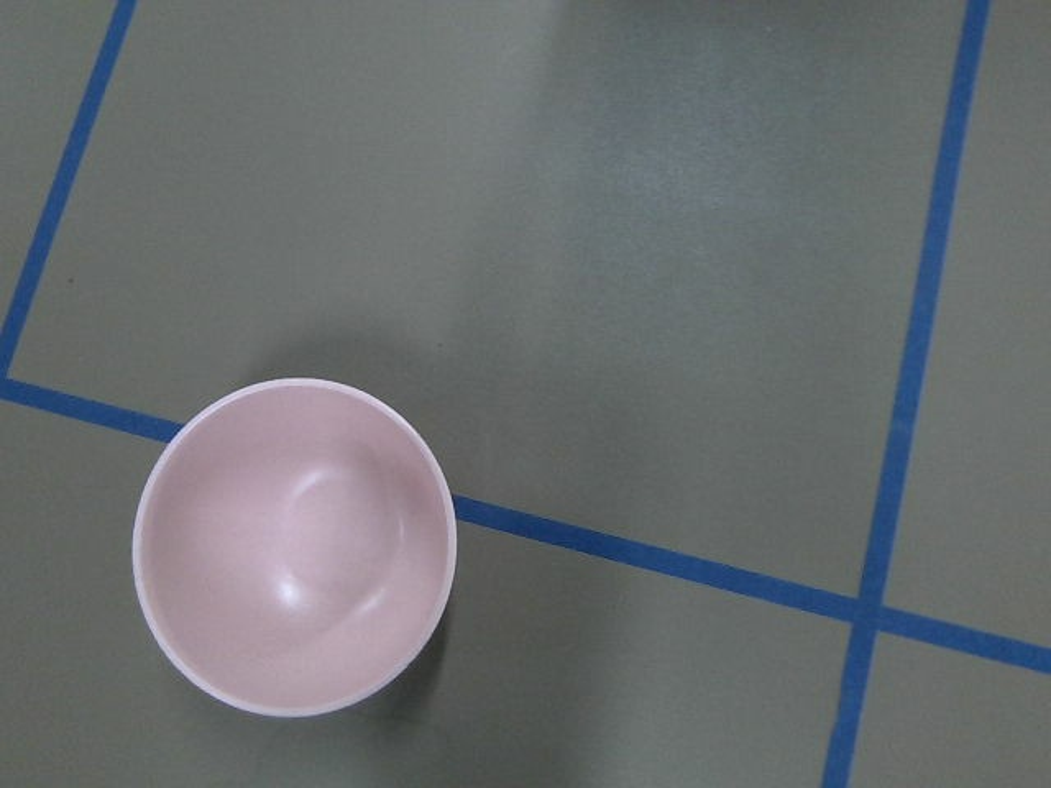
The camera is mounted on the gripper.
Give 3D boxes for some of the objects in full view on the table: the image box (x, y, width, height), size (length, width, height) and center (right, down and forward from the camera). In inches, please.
- pink bowl: [133, 379, 324, 337], [4.7, 4.5, 2.2], [-3.3, 2.3, 12.0] in

